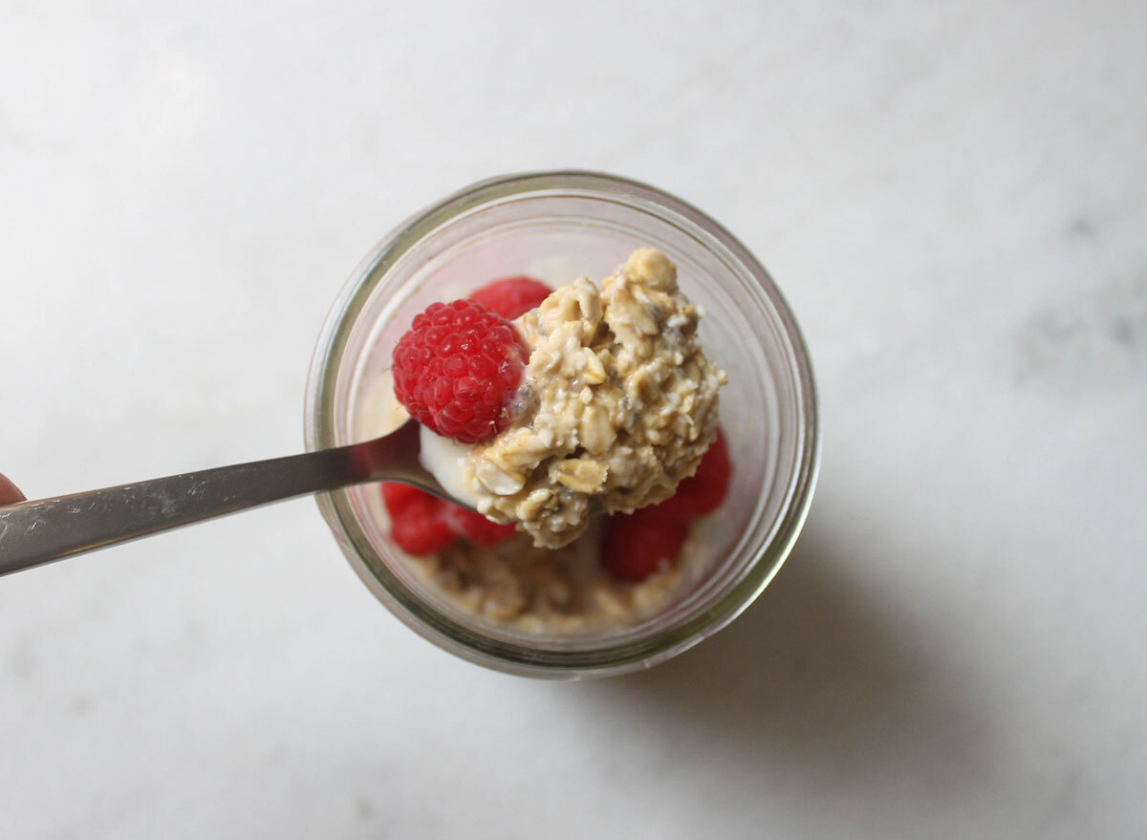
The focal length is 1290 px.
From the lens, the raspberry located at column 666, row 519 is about 24.0 centimetres away.
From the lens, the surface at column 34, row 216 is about 26.9 centimetres away.
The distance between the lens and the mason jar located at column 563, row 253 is 25.0 centimetres.
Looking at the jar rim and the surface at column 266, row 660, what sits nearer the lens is the jar rim.
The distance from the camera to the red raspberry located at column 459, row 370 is 19.8 centimetres.
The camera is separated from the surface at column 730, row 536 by 24.1 centimetres.
